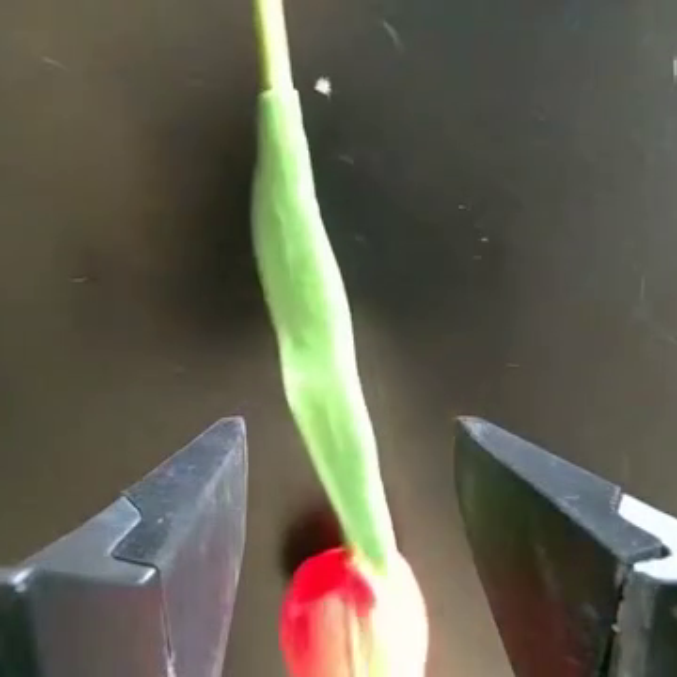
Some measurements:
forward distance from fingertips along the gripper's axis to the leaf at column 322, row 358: 2 centimetres.
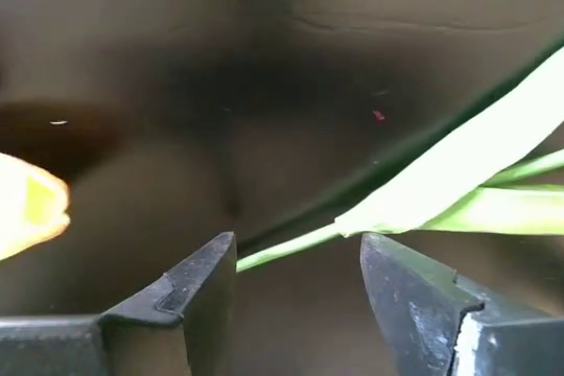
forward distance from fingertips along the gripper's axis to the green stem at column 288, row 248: 2 centimetres.
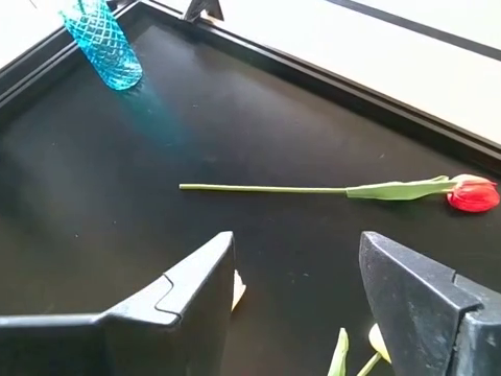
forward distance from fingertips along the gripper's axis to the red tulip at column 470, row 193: 21 centimetres.
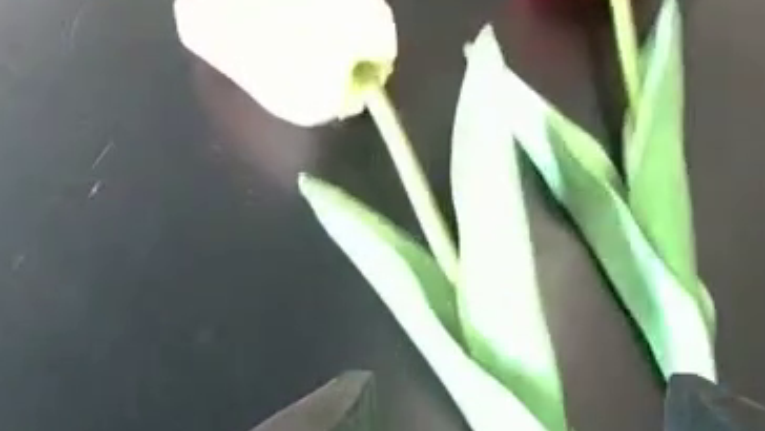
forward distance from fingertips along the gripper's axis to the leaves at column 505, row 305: 3 centimetres.
